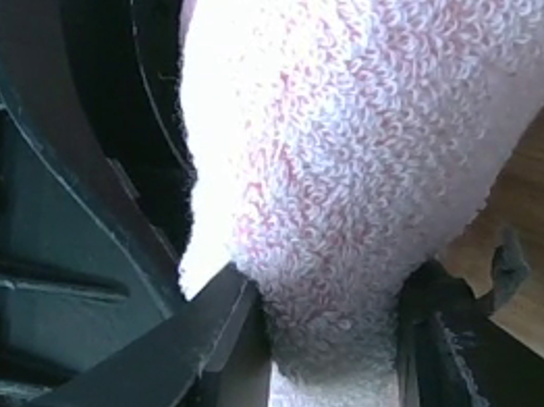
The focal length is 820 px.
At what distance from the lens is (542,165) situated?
0.443ft

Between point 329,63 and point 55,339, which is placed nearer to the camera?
point 329,63

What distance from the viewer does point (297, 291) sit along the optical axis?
0.124m

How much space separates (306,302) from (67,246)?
0.232 feet

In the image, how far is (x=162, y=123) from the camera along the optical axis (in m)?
0.207

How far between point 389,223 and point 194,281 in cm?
4.6

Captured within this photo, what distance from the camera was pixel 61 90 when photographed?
0.593 ft

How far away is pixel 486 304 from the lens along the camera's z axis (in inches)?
5.74

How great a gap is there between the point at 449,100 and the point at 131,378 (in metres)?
0.053

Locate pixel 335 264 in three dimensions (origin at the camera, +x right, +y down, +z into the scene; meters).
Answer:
(0.010, 0.009, 0.120)

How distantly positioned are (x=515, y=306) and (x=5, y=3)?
0.126m

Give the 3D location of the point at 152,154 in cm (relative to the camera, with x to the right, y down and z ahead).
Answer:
(-2.9, -1.2, 20.6)

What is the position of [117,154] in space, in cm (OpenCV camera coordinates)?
(-3.8, -1.2, 20.9)

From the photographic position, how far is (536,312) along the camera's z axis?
14.1 cm

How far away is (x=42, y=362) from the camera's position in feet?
0.604

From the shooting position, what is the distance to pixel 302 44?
0.352 feet

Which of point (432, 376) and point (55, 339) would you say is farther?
point (55, 339)

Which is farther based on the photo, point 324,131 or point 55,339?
point 55,339

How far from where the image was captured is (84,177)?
172 millimetres

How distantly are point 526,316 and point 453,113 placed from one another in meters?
0.052
